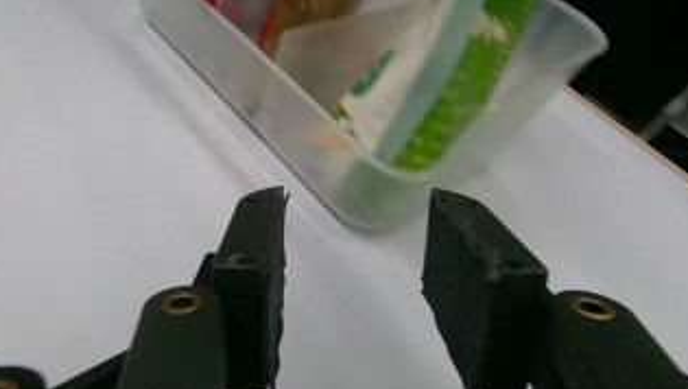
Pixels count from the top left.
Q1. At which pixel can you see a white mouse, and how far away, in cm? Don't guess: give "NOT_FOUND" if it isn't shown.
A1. NOT_FOUND

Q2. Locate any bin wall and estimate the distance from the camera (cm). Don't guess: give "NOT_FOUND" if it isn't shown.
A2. (285,101), 21 centimeters

